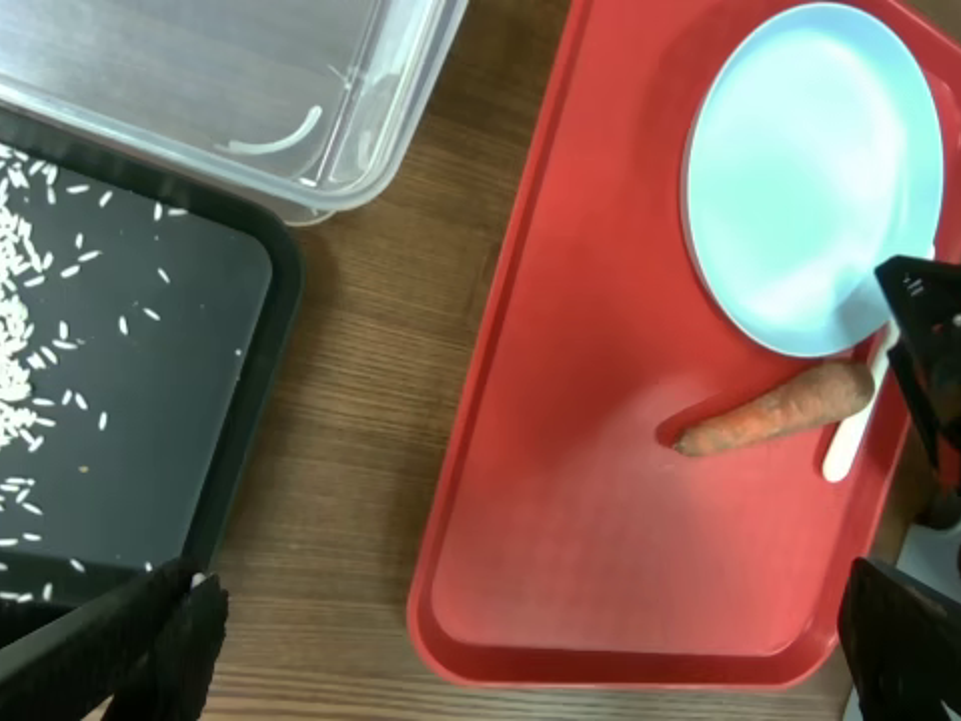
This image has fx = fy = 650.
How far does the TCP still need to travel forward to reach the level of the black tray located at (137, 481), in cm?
approx. 13.9 cm
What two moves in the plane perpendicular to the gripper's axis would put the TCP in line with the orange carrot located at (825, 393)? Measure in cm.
right 16.2 cm, then down 10.0 cm
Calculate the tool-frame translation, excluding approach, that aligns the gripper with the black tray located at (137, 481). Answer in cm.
left 15.7 cm, then down 8.4 cm
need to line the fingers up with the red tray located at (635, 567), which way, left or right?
right
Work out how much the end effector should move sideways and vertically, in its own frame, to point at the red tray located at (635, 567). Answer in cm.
right 5.8 cm, then down 19.0 cm
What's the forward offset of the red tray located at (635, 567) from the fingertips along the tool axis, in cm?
approx. 20.4 cm
